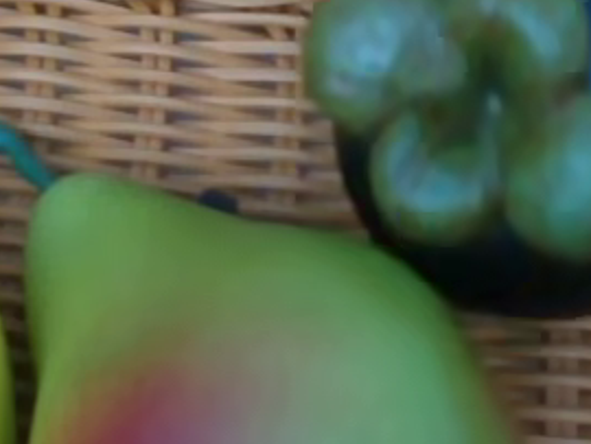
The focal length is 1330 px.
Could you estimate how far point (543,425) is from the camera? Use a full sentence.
Relative to the camera, point (543,425) sits at a depth of 10.1 inches.

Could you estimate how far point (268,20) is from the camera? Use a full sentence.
Relative to the camera, point (268,20) sits at a depth of 10.7 inches.

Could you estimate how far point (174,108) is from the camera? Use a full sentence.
Relative to the camera, point (174,108) sits at a depth of 10.6 inches.

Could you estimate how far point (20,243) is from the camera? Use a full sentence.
Relative to the camera, point (20,243) sits at a depth of 10.3 inches.

